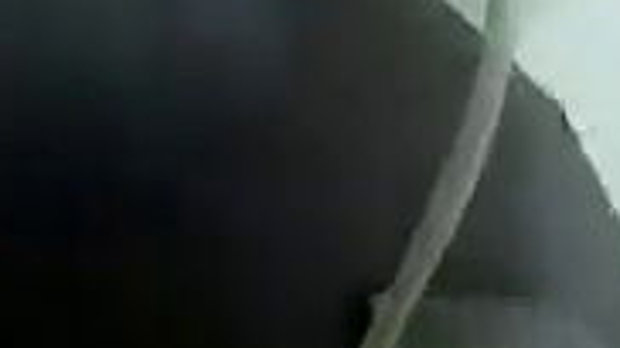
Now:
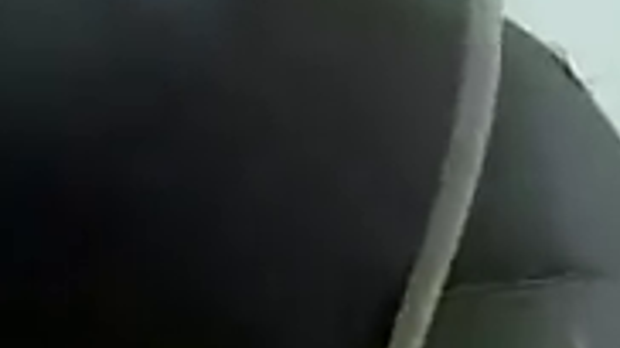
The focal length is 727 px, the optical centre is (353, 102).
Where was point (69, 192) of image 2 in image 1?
[121, 154]
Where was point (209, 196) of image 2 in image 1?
[237, 181]
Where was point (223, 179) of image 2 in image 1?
[250, 168]
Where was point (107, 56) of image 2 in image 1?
[164, 41]
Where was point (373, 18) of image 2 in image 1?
[396, 49]
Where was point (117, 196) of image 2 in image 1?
[160, 165]
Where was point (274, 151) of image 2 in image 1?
[296, 153]
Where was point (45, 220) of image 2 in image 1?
[98, 174]
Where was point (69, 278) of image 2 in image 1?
[113, 227]
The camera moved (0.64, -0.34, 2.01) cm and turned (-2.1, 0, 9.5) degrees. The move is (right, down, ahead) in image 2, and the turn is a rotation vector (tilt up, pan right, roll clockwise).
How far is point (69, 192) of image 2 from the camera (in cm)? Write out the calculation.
Same point in image 1: (121, 154)
Lens distortion: too large to triangulate
Depth by eye: about 13.1 cm
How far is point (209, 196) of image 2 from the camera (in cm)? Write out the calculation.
Same point in image 1: (237, 181)
Lens distortion: small
With the camera's turn undone = (237, 181) rotated by (2.1, 0, -9.5) degrees = (250, 172)
Shift in x = 250 - 209 = 41 px
Pixels from centre = 250 - 353 = -103 px
Depth = (focal length * move right - pixels from centre * move ahead) / shift = (727 * 0.64 - (-103) * 2.01) / 41 = (465.28 - (-207.03)) / 41 = 672.31 / 41 = 16.4 cm
